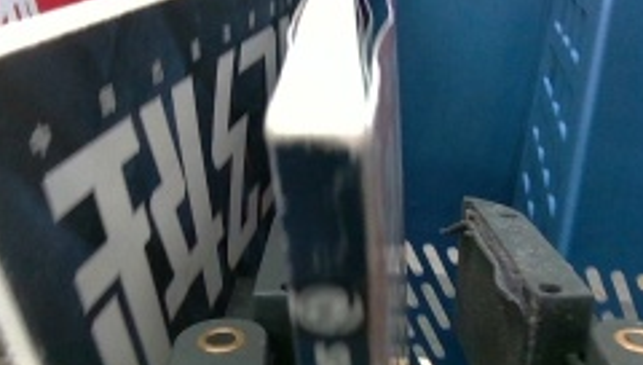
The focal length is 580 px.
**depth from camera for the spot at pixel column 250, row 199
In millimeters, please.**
About 123 mm from the camera.

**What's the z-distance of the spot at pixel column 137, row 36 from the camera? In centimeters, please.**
About 6.8 cm from the camera.

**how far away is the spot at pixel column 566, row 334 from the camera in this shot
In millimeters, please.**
About 70 mm.

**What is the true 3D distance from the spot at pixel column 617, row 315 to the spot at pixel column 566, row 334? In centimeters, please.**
Somewhere around 21.3 cm.

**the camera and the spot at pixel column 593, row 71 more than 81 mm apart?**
Yes

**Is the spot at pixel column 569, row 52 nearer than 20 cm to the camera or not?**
Yes

